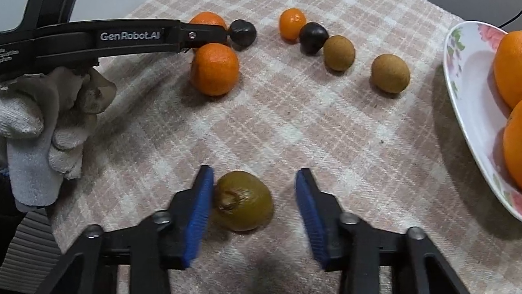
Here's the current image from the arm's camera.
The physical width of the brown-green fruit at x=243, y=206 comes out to 1.1 inches.
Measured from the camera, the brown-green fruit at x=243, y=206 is 4.0 inches away.
